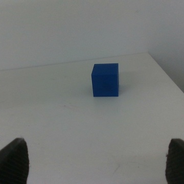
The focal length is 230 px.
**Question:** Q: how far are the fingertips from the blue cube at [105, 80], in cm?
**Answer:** 32.0

